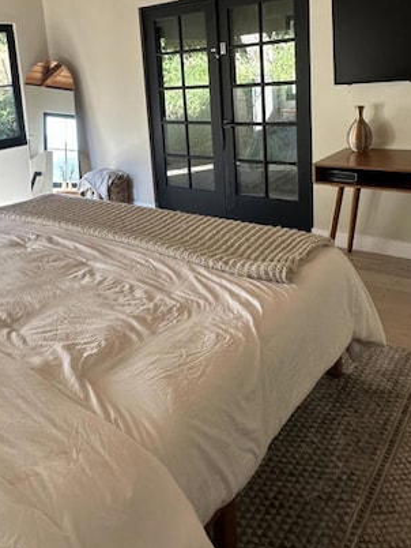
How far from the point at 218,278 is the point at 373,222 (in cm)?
204

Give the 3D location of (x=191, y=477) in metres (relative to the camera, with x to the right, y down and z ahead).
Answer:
(-0.04, 0.41, 1.14)

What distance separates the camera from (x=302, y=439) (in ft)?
6.39

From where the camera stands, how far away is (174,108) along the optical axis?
3966 millimetres

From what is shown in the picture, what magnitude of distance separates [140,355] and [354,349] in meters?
1.25

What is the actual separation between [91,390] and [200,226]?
1111mm

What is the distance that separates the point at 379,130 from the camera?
311cm

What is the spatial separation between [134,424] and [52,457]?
0.18m

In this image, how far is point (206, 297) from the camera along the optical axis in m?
1.59

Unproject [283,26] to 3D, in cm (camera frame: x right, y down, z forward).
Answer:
(57, -178, 318)

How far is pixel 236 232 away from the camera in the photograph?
2048 mm

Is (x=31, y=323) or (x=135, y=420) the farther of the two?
(x=31, y=323)

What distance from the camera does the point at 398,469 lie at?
1.84 metres

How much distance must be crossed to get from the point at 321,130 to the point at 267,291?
6.94 feet

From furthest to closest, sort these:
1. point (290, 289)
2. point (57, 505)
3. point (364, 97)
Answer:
1. point (364, 97)
2. point (290, 289)
3. point (57, 505)

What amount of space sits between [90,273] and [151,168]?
268 cm

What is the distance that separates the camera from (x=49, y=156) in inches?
177

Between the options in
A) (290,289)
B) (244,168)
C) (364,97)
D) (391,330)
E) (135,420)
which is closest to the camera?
(135,420)

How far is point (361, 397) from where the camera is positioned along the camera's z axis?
7.04 ft

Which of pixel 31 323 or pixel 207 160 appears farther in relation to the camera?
pixel 207 160

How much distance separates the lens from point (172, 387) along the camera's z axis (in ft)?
3.88

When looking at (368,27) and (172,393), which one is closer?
(172,393)

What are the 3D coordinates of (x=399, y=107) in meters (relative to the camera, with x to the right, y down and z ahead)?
(1.22, -1.07, 2.99)
